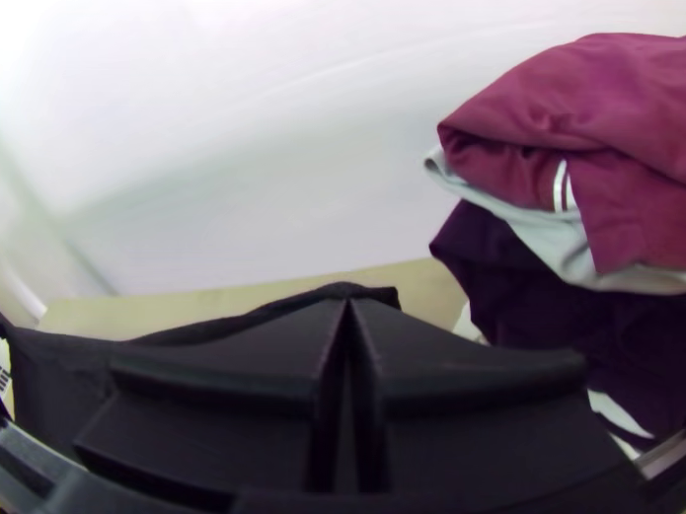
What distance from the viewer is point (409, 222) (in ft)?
1.433

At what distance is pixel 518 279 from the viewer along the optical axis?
0.157 meters

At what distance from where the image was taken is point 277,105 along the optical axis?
1.134 ft

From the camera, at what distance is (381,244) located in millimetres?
466

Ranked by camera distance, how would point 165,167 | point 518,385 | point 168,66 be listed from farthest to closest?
point 165,167 > point 168,66 > point 518,385

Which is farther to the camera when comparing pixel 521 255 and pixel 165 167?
pixel 165 167

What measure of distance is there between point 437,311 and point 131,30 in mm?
463

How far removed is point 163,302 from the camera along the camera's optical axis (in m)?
0.459

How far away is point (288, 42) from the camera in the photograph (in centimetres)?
29.4

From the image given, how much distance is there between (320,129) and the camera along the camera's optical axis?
1.193ft

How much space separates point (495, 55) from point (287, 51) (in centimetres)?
21.9

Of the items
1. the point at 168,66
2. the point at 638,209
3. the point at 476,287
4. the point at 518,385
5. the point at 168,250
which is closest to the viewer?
the point at 518,385

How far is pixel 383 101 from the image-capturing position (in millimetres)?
332

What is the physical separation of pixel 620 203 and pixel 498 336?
11.3cm

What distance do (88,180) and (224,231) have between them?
10.59 inches

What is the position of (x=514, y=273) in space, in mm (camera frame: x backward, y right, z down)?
(-157, 87, 11)

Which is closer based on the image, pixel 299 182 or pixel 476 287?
pixel 476 287

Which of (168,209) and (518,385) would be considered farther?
(168,209)

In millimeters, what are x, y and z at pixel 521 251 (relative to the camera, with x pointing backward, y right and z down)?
(-146, 85, -1)

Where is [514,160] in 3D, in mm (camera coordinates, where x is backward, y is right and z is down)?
(-127, 73, -40)

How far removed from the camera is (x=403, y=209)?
42.5 centimetres

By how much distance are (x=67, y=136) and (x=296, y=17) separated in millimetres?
412

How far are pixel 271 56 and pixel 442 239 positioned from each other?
272 mm
